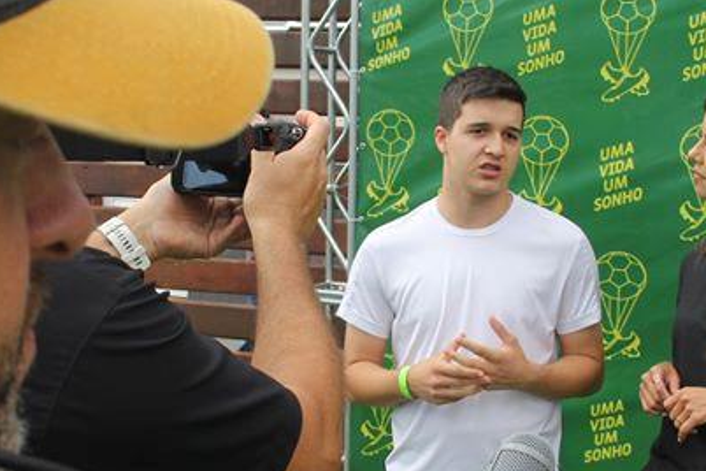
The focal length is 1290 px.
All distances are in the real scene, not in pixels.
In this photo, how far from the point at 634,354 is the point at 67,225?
3.92 m

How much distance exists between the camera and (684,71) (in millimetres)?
4584

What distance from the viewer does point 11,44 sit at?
28.2 inches

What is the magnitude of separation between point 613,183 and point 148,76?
4.04 meters

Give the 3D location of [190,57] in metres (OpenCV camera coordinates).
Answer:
(-0.11, -0.12, 0.85)

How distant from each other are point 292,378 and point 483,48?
3.29m

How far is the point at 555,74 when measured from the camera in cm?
477

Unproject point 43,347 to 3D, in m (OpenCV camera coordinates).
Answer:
(-0.35, 0.12, 1.42)

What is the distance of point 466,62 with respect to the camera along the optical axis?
15.8 feet

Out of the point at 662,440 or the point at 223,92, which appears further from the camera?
the point at 662,440

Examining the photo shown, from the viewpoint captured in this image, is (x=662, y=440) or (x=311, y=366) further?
(x=662, y=440)

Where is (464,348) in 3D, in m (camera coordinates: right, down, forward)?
(0.31, 0.31, 3.52)

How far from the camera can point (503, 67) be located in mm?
4805

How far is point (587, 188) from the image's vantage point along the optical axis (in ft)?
15.5

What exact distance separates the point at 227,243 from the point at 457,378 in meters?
1.58

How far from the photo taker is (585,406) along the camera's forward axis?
4.74m

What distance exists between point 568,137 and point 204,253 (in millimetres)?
2874

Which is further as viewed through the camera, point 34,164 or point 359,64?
point 359,64

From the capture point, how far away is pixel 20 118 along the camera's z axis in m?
0.79

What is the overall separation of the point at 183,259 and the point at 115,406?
24.6 inches

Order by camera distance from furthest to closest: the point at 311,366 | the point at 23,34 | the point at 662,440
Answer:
the point at 662,440, the point at 311,366, the point at 23,34

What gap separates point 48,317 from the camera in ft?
4.69

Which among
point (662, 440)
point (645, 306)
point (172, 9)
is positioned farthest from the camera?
point (645, 306)
